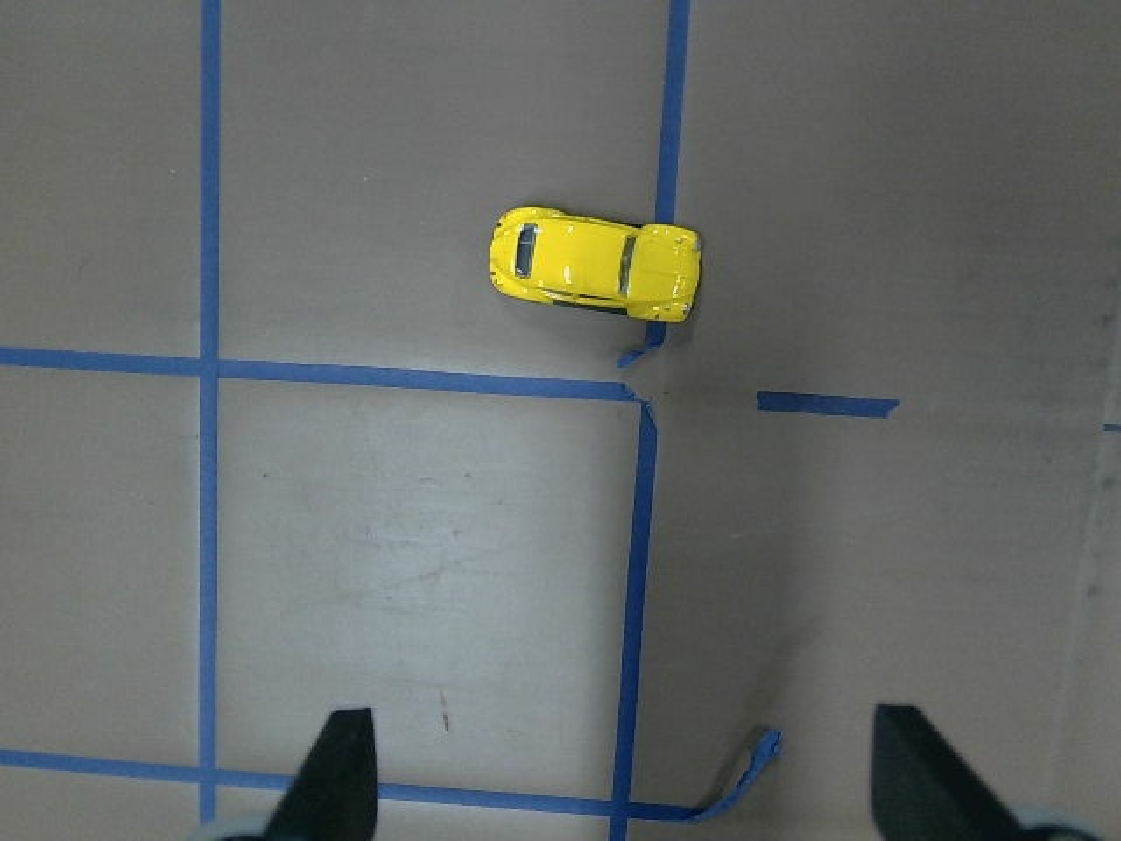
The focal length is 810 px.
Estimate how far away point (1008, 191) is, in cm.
41.3
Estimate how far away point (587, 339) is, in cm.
43.3
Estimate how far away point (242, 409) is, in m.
0.446
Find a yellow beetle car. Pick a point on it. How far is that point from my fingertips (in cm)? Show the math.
Where the fingertips would meet: at (627, 715), depth ~ 16.0 cm
Yellow beetle car: at (550, 254), depth ~ 39.2 cm
Forward = object depth - fingertip depth = 39.2 - 16.0 = 23.2 cm
Right of the fingertips ~ -2.0 cm
Down from the fingertips ~ -13.8 cm
Straight-line distance = sqrt(forward**2 + right**2 + down**2) = sqrt(23.2**2 + (-2.0)**2 + (-13.8)**2) = 27.1 cm
